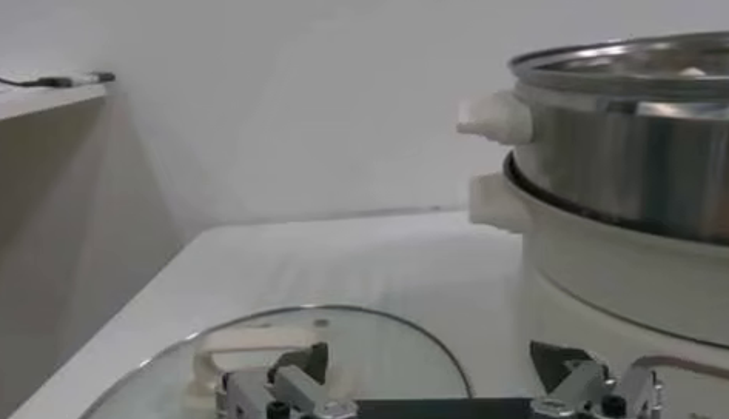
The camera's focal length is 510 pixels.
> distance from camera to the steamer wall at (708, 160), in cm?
The steamer wall at (708, 160) sits about 20.4 cm away.
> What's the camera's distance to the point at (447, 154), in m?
About 0.674 m from the camera.
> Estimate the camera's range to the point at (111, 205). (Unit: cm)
That's 74.8 cm.
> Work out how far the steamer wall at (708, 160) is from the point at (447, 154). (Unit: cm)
Around 47.5 cm.
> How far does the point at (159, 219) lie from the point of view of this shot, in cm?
74.9 cm from the camera.
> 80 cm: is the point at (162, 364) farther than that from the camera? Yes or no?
no
